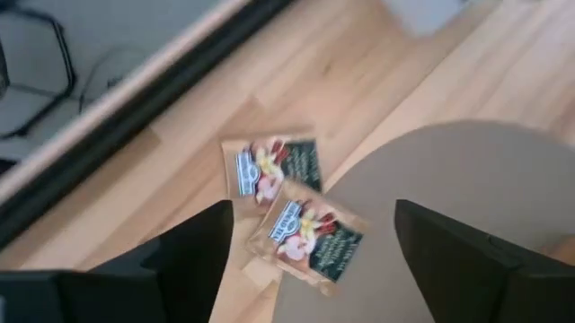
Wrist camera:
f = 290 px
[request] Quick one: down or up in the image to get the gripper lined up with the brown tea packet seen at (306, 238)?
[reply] down
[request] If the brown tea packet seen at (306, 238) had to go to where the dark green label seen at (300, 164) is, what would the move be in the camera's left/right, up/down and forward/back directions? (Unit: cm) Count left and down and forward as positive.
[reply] [+0.5, -5.7, +0.9]
